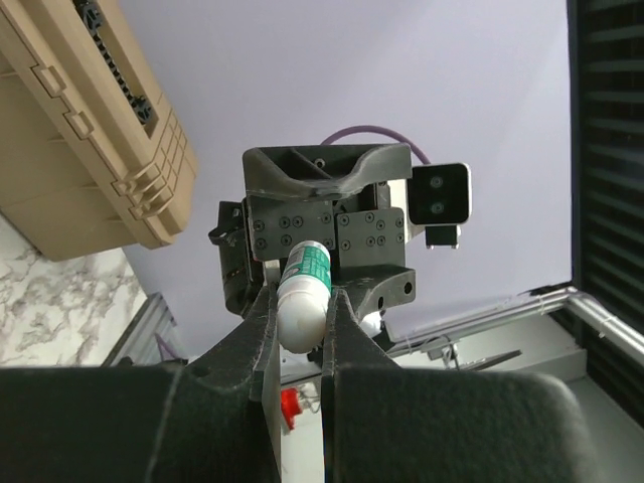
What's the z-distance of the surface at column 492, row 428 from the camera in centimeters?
3.0
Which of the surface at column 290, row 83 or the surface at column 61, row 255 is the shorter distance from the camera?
surface at column 61, row 255
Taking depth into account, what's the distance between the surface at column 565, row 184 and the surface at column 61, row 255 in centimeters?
94.6
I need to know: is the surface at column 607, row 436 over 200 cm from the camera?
Yes.
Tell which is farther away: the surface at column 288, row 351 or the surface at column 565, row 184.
surface at column 565, row 184
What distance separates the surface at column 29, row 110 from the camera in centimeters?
42.8
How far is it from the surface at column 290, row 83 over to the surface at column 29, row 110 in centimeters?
41.5
